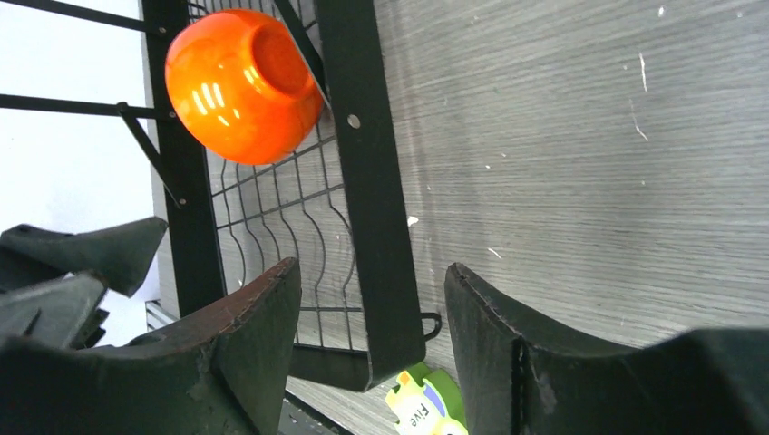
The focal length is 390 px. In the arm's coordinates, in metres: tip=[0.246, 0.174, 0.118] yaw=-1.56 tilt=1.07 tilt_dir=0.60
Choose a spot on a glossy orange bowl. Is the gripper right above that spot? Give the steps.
Glossy orange bowl: pixel (244, 94)
Where the gripper would land: (507, 246)
Gap right in the picture ≈ -0.129 m
Gap up in the picture ≈ 0.093 m
Picture right, in the arm's axes = (cos(yaw), sin(yaw)) = (cos(-1.56), sin(-1.56)) = (0.011, -1.000)
Picture up, in the arm's axes = (-sin(yaw), cos(yaw)) = (1.000, 0.011)
Move = gap right · picture right + gap up · picture up = -0.129 · (0.011, -1.000) + 0.093 · (1.000, 0.011) = (0.092, 0.130) m
Goal = tip + move = (0.246, 0.174) + (0.092, 0.130) = (0.338, 0.304) m
Length of the move = √(0.092² + 0.130²) = 0.159 m
Lined up (within 0.02 m)? 0.159 ≥ 0.02, so no
